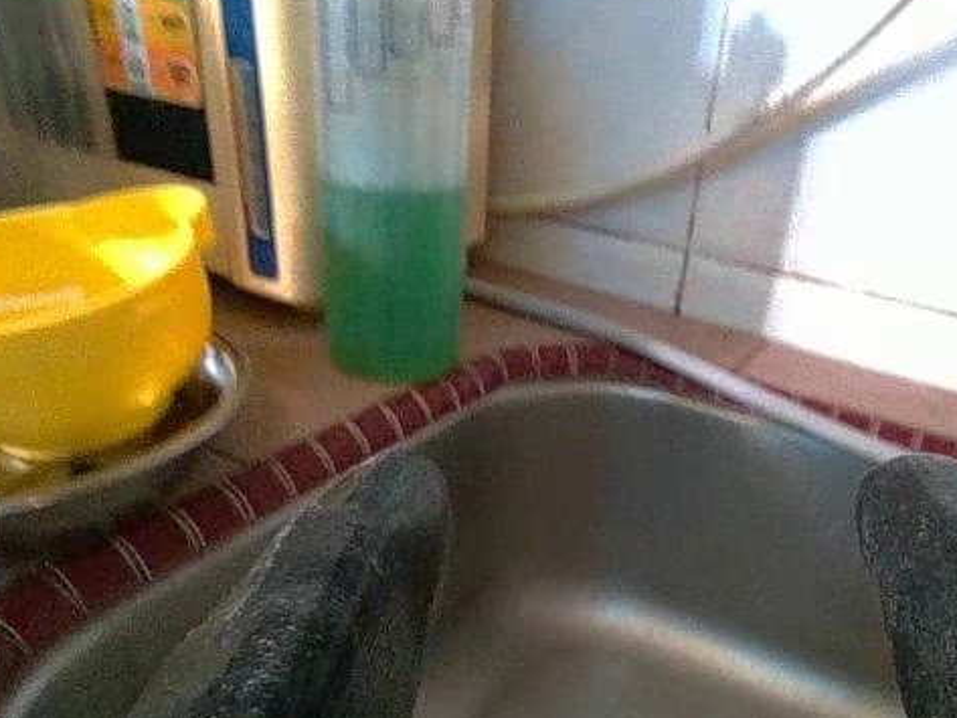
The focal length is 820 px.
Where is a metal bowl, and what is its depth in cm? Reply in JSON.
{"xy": [110, 480], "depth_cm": 21.9}
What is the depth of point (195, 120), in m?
0.357
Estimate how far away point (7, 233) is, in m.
0.298
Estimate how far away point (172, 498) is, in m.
0.262
